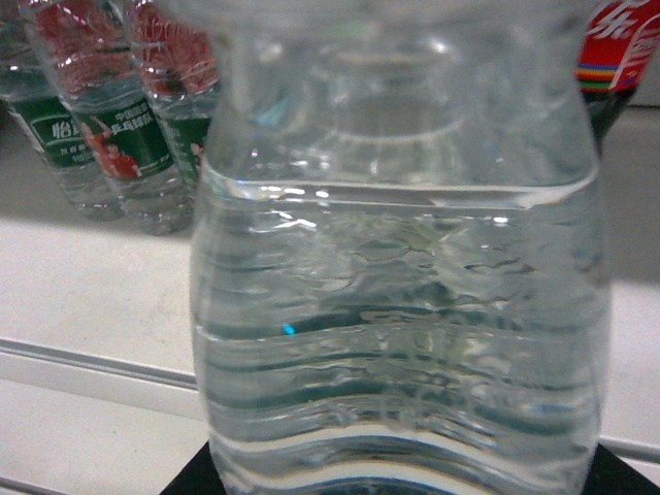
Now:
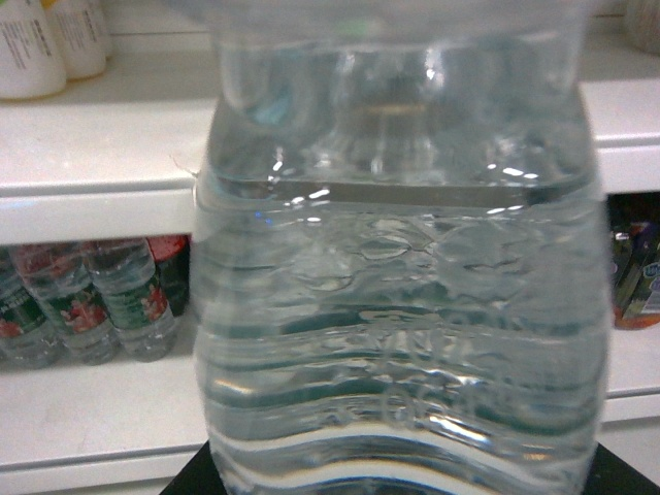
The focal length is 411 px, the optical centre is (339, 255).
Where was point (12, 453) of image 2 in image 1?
[114, 341]
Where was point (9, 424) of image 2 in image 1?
[116, 300]
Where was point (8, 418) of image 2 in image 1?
[116, 291]
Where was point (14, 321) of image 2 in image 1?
[132, 153]
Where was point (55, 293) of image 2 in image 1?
[187, 107]
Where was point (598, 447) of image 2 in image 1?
on the gripper
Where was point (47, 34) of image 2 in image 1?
out of view
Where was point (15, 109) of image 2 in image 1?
out of view
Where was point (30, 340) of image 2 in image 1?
[151, 190]
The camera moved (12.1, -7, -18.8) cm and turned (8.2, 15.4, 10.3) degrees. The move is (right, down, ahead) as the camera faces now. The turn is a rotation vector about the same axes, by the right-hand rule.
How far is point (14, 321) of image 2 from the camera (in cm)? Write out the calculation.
Same point in image 1: (132, 153)
Lens distortion: small
Corrected for the turn = (132, 153) rotated by (-8.2, -15.4, -10.3) degrees = (-39, 256)
Parallax in y = 256 - 321 = -65 px
Pixels from centre = 256 - 255 = 1 px
Depth = (focal length * move down - pixels from centre * move ahead) / parallax = (411 * (-7) - 1 * (-18.8)) / (-65) = (-2877 - (-18.8)) / (-65) = -2858.2 / (-65) = 44.0 cm
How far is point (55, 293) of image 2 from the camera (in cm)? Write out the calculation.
Same point in image 1: (187, 107)
Lens distortion: small
Corrected for the turn = (187, 107) rotated by (-8.2, -15.4, -10.3) degrees = (30, 196)
Parallax in y = 196 - 293 = -97 px
Pixels from centre = 196 - 255 = -59 px
Depth = (focal length * move down - pixels from centre * move ahead) / parallax = (411 * (-7) - (-59) * (-18.8)) / (-97) = (-2877 - 1109.2) / (-97) = -3986.2 / (-97) = 41.1 cm
